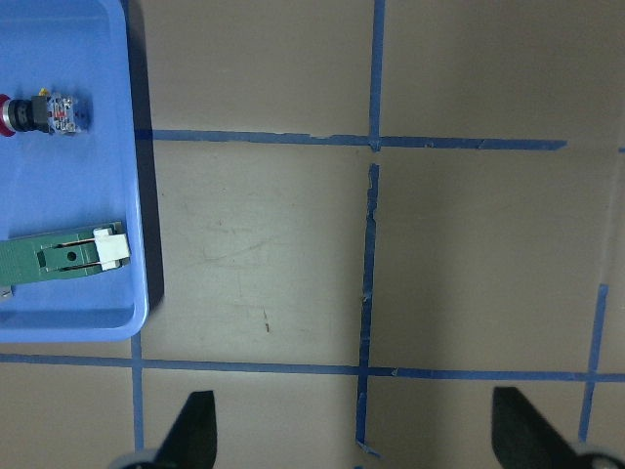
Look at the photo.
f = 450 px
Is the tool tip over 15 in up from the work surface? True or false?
false
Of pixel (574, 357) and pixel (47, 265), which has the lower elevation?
pixel (574, 357)
